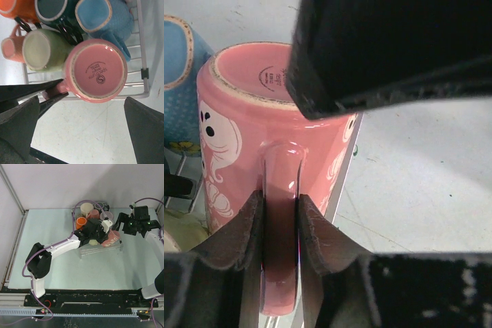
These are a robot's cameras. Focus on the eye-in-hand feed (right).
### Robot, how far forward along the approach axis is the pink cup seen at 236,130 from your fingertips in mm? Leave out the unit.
14

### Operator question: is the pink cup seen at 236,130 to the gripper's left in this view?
yes

